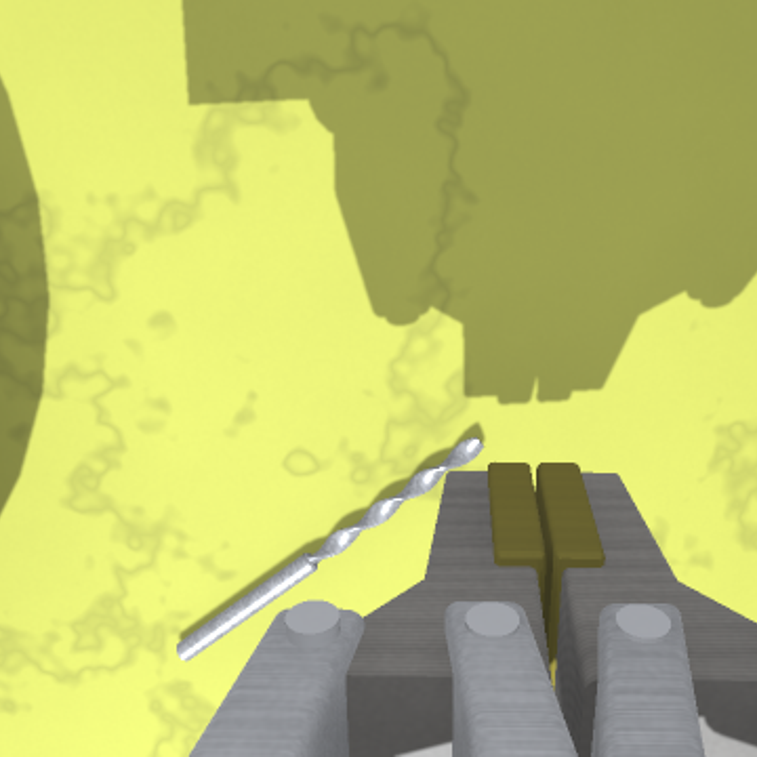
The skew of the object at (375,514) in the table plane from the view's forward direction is 53 deg.
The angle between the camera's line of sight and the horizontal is 75 deg.
